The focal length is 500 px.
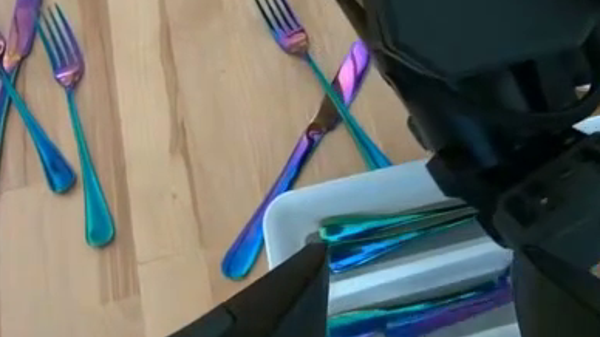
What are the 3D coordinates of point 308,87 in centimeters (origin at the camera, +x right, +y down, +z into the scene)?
(0.8, -6.3, 39.4)

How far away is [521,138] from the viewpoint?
0.17 meters

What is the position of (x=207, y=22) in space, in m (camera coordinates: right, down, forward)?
(-0.073, -0.120, 0.428)

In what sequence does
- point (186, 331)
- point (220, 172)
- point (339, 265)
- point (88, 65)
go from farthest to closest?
point (88, 65)
point (220, 172)
point (339, 265)
point (186, 331)

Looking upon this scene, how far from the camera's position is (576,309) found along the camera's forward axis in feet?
0.24

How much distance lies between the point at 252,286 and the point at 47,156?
0.37 meters

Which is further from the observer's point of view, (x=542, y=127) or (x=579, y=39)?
(x=542, y=127)

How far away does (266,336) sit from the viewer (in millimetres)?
66

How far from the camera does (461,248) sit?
0.33 m

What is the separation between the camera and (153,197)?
0.38 meters

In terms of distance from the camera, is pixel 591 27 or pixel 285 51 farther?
pixel 285 51

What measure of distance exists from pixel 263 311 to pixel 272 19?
14.71 inches

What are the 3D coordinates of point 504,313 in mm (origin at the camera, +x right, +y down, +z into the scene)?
(134, 95, 310)

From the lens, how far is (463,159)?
0.19 m

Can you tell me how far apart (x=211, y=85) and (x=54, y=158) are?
12.6 cm

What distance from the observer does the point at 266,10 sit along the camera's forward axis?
0.42m

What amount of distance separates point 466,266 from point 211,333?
0.29 m

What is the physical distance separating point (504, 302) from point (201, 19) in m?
0.32

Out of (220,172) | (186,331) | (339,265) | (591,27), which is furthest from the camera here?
(220,172)

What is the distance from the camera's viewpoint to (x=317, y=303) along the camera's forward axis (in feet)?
0.30

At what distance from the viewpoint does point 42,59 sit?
0.44 metres

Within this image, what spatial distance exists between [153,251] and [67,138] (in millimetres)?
117

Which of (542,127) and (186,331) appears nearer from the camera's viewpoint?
(186,331)
